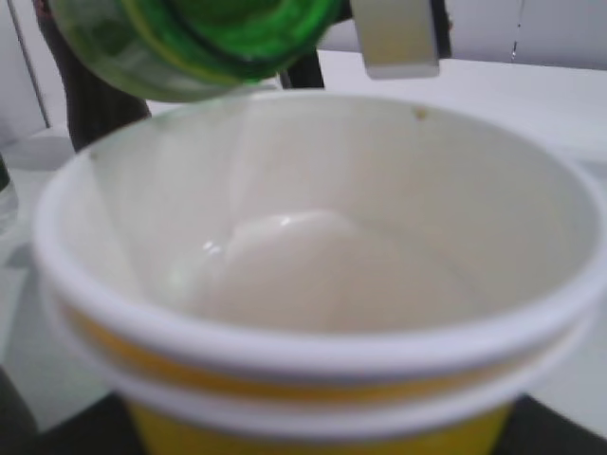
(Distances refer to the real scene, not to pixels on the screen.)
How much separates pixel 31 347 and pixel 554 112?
433mm

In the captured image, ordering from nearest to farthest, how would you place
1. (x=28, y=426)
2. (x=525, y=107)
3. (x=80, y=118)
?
1. (x=28, y=426)
2. (x=80, y=118)
3. (x=525, y=107)

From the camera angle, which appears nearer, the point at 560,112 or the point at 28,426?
the point at 28,426

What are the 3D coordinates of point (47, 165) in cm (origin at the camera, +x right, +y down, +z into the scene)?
(-19.2, -3.5, 35.3)

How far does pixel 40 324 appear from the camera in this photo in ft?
0.702

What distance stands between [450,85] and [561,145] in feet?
0.533

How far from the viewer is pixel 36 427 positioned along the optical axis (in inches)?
6.65

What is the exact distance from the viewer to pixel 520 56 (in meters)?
0.585

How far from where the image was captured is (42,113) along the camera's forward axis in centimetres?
42.2

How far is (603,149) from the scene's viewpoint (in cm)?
35.6

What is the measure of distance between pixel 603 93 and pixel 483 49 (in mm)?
180

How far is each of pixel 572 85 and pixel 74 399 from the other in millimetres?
514

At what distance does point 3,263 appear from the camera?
0.833 feet

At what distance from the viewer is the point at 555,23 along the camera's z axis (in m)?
0.553

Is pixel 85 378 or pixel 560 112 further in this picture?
pixel 560 112

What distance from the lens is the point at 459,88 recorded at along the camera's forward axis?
48.6 centimetres

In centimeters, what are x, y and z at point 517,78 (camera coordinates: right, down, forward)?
(23.2, -14.5, 51.0)

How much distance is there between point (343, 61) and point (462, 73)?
0.470 feet

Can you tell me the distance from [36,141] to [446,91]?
15.09 inches

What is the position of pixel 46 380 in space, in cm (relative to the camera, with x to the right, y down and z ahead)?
(-10.3, 6.7, 18.8)

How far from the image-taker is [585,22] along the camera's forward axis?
0.537 m

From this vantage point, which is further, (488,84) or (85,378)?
(488,84)

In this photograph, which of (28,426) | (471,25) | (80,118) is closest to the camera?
(28,426)
